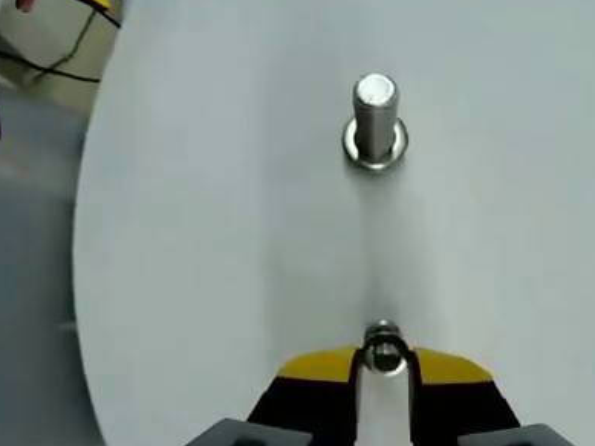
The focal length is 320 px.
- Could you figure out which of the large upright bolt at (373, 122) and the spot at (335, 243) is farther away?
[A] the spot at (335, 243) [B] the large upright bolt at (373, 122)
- A
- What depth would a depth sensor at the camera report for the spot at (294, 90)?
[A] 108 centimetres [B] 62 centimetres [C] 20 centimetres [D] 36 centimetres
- C
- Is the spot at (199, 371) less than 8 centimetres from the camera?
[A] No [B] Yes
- A
